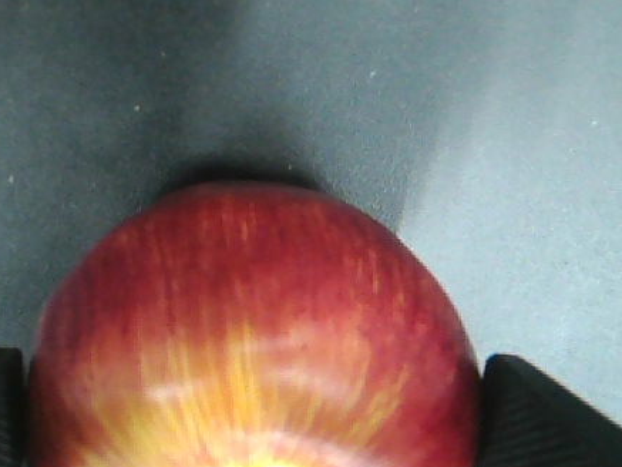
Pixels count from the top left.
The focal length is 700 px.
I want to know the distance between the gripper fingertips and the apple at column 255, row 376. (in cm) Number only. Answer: 2.5
